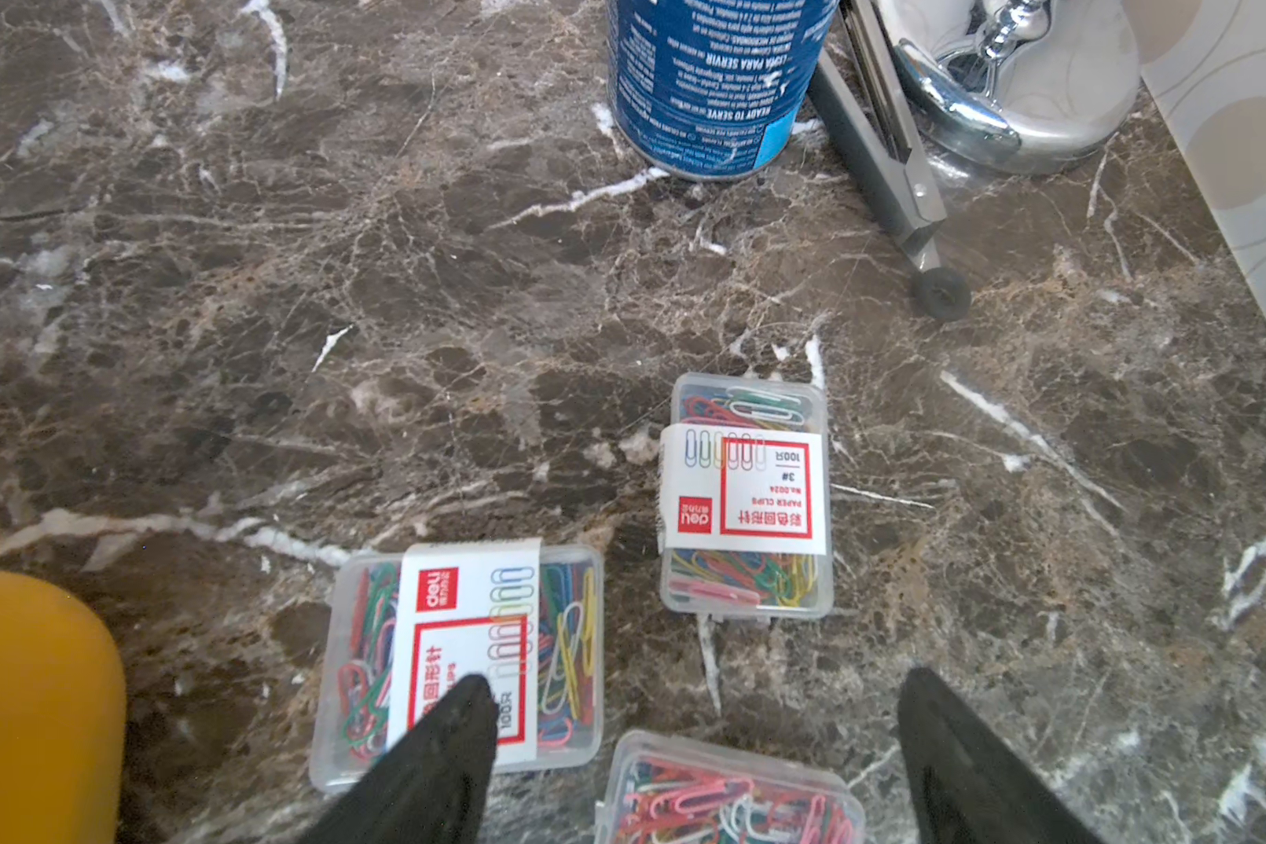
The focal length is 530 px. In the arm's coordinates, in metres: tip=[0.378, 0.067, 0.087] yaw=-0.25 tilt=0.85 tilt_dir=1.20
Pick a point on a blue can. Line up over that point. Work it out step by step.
Blue can: at (717, 5)
Where the gripper would land: (667, 672)
Error right in the image ≈ 0.004 m
Error up in the image ≈ 0.174 m
Image right, in the arm's axes = (cos(yaw), sin(yaw)) = (cos(-0.25), sin(-0.25)) = (0.969, -0.247)
Image up, in the arm's axes = (-sin(yaw), cos(yaw)) = (0.247, 0.969)
Move = error right * image right + error up * image up = 0.004 * (0.969, -0.247) + 0.174 * (0.247, 0.969) = (0.047, 0.168) m
Target = tip + move = (0.378, 0.067) + (0.047, 0.168) = (0.425, 0.235) m
Length of the move = sqrt(0.047^2 + 0.168^2) = 0.174 m
Lined up before moving (within 0.02 m)? 0.174 >= 0.02, so no
